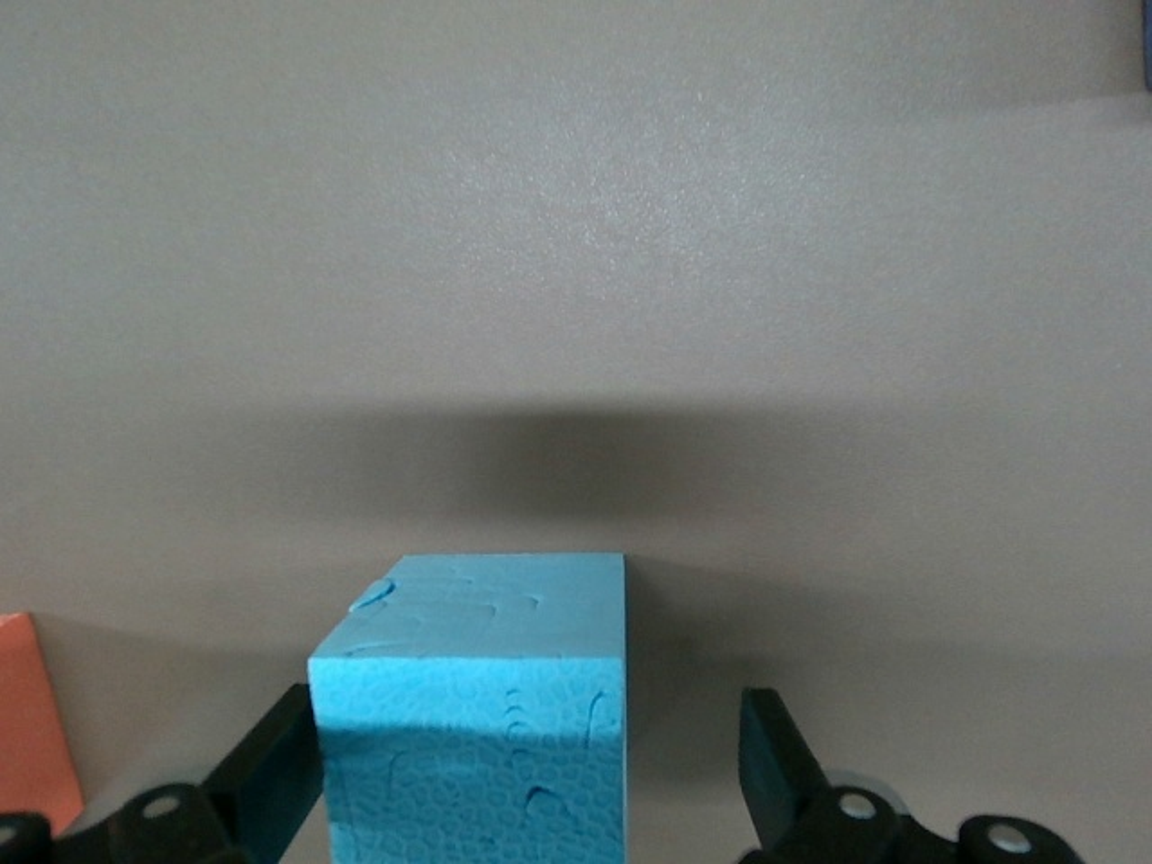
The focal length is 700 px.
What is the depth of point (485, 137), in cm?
16.9
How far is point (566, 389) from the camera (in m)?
0.178
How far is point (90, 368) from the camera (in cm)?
18.1
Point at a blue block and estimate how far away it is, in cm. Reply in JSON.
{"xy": [470, 679], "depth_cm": 12.7}
